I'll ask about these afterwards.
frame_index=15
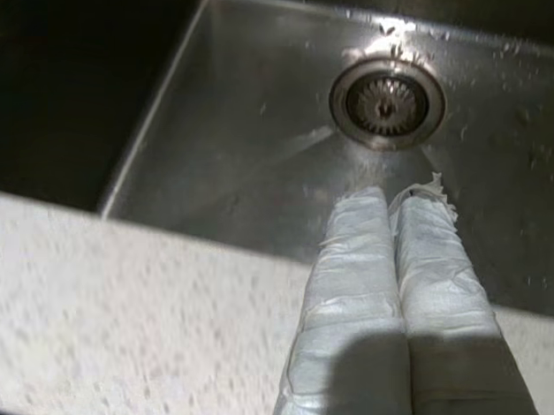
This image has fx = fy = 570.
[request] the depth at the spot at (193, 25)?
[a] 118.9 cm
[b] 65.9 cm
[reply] b
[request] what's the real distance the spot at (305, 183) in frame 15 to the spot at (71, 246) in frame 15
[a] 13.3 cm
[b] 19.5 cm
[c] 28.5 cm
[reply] c
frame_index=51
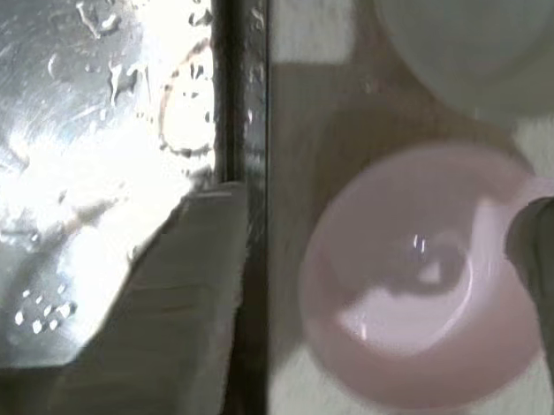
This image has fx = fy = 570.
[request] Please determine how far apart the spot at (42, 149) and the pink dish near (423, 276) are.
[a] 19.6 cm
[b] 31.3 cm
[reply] b
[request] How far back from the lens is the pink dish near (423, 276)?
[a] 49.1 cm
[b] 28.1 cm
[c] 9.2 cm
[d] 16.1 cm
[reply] b
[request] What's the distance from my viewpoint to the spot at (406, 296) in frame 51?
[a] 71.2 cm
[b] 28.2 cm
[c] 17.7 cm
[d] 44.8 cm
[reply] b
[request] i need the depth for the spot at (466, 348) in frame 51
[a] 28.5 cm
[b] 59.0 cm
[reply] a
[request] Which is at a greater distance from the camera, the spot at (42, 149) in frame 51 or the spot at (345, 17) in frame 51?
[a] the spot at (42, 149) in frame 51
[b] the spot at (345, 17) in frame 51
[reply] a
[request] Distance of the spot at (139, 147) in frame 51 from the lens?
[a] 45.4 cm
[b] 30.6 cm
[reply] a
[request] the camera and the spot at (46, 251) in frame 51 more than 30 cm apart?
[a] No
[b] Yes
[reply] b
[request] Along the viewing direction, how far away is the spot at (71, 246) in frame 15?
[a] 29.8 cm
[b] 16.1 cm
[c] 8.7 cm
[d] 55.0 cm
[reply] a
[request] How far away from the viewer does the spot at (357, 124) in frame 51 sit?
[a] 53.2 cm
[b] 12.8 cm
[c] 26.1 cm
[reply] c
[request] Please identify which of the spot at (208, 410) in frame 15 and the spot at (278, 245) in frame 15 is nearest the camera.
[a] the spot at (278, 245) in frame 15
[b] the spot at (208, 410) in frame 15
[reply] b
